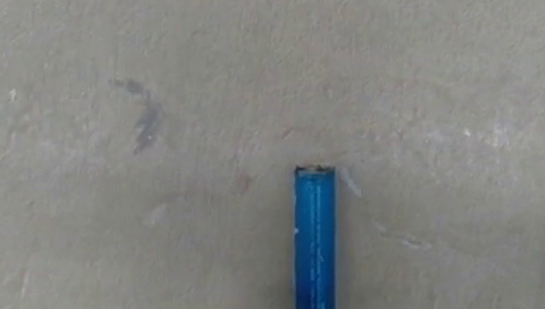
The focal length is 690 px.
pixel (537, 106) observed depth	6.8 inches.
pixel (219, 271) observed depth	7.1 inches.
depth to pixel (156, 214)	7.1 inches.
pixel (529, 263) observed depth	6.9 inches.
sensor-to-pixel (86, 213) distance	7.1 inches.
